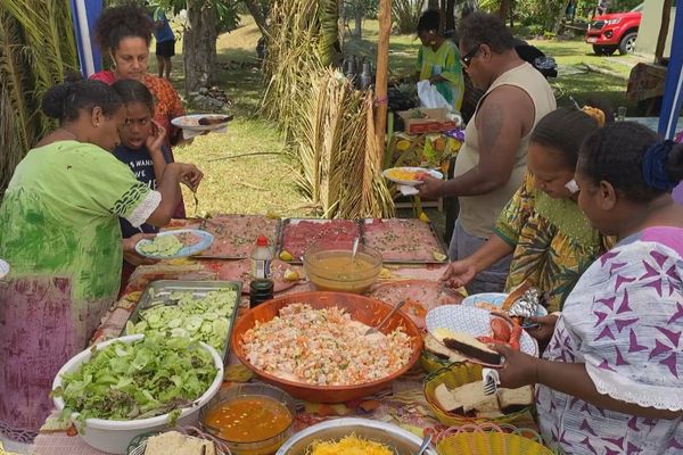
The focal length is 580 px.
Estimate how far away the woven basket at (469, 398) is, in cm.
198.1
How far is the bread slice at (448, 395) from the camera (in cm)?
188.2
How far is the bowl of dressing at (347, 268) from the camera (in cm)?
274.0
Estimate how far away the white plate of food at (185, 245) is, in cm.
292.8
